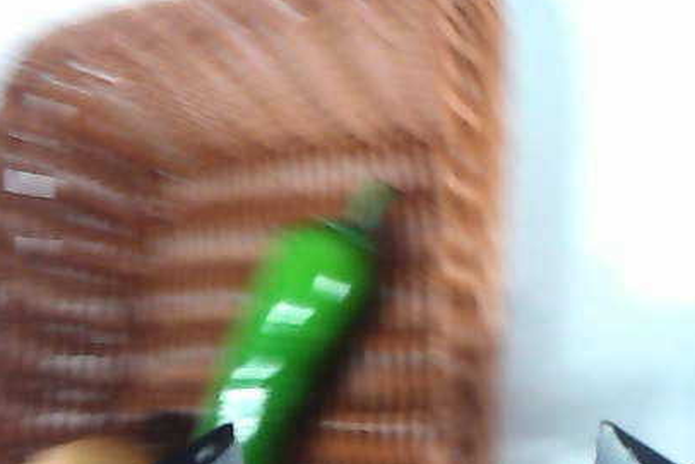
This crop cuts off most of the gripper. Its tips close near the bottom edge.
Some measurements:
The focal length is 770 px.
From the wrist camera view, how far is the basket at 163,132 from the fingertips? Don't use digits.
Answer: nineteen centimetres
